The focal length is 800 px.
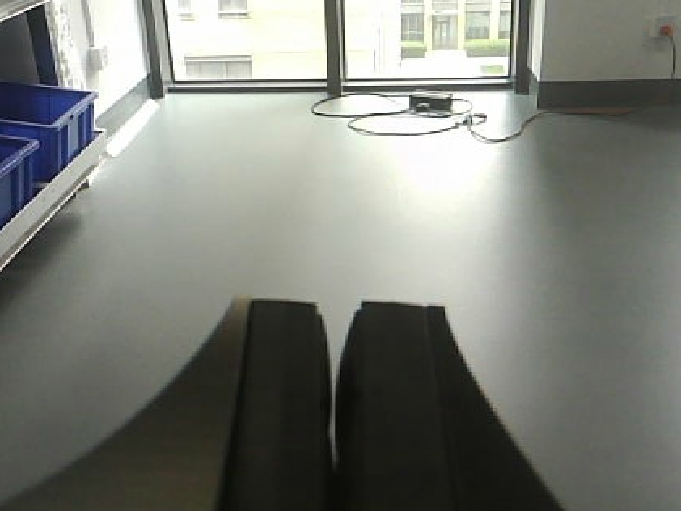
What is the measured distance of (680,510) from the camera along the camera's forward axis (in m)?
1.334

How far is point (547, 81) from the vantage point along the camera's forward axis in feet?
10.732

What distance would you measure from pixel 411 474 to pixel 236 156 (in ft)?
9.100

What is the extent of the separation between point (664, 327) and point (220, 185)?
1411mm

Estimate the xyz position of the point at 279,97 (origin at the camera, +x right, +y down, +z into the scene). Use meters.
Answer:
(-0.266, -0.685, 3.400)

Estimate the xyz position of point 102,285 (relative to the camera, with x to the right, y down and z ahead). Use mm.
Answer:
(-611, 76, 2042)

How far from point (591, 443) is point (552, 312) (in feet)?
1.389

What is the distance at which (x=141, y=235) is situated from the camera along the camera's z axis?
2282 mm

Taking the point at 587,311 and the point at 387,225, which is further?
the point at 387,225

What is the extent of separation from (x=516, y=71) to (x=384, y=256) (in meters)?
1.725

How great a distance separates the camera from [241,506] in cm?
8.1

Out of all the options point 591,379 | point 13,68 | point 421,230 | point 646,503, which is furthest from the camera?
point 13,68

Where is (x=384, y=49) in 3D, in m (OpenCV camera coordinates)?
(0.218, -1.021, 3.871)

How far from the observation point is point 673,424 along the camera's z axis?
4.946 feet

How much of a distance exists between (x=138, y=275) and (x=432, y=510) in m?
2.065

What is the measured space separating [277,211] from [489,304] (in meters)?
0.776

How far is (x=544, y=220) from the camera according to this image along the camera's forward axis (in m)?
2.248

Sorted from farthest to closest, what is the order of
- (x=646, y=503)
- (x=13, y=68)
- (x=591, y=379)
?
(x=13, y=68), (x=591, y=379), (x=646, y=503)

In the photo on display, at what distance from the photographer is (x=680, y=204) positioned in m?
2.294

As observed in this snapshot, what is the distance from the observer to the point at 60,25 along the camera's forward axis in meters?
2.577

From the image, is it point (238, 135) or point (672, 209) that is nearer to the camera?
point (672, 209)

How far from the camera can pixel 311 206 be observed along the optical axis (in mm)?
2409

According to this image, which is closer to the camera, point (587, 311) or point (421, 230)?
point (587, 311)
